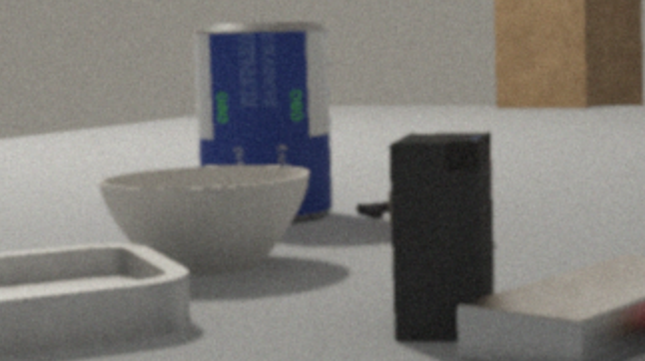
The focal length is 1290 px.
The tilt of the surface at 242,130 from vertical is 0 deg.
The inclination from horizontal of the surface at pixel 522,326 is 88 deg.
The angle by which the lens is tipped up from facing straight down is 84 deg.
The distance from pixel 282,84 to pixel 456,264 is 29.1 cm.
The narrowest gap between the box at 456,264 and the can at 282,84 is 23.5 cm.
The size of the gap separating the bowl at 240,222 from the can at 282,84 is 6.6 cm.
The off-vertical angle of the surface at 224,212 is 23 deg.
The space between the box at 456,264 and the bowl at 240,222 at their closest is 9.8 cm.
